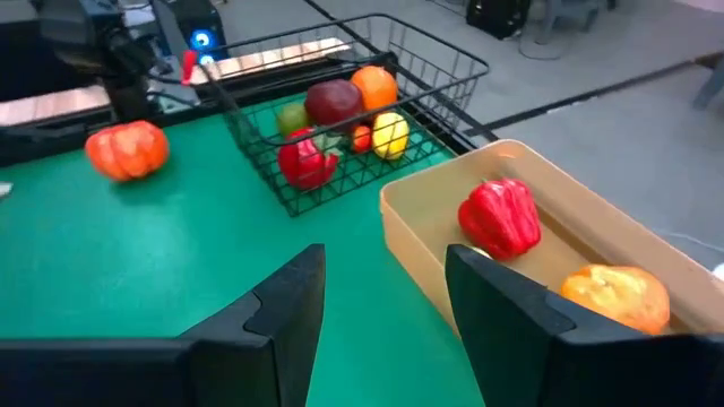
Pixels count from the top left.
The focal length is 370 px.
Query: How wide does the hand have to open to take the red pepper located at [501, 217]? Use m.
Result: That'd be about 0.071 m.
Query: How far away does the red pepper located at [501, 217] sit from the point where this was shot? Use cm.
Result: That's 34.2 cm.
